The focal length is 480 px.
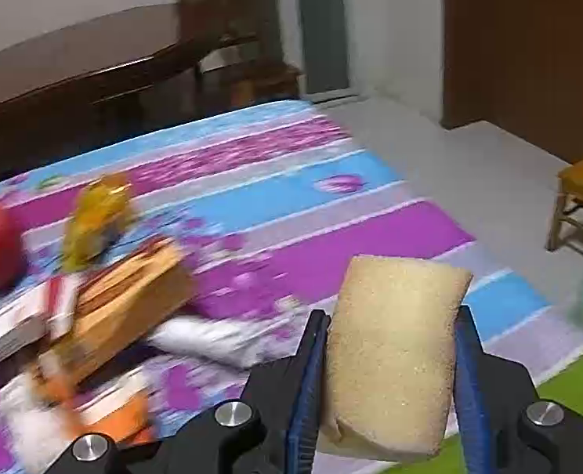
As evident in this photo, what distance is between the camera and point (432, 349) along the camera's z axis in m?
0.101

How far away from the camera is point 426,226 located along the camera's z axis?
15.22 inches

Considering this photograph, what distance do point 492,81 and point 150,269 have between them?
6.619 ft

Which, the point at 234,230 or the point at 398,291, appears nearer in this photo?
the point at 398,291

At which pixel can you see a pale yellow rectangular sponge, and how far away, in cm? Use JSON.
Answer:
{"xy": [394, 356], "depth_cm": 10.1}

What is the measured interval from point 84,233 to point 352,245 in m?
0.230

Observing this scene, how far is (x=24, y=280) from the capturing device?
391mm

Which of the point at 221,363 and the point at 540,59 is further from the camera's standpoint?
the point at 540,59

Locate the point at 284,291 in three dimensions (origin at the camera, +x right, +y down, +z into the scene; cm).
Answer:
(-0.5, 3.9, 34.8)

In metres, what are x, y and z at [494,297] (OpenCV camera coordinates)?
(0.139, 0.044, 0.311)

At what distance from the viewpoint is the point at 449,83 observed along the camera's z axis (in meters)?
1.945

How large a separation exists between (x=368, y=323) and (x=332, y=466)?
0.163 meters

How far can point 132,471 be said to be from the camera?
7.6 cm

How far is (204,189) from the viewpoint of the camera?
18.86 inches

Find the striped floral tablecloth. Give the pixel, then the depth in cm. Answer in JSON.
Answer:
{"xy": [312, 214], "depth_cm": 42.3}

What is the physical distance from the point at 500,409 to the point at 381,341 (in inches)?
1.28

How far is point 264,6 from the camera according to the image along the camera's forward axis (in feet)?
6.953

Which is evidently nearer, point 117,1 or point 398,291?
point 398,291

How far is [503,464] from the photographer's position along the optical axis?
67mm
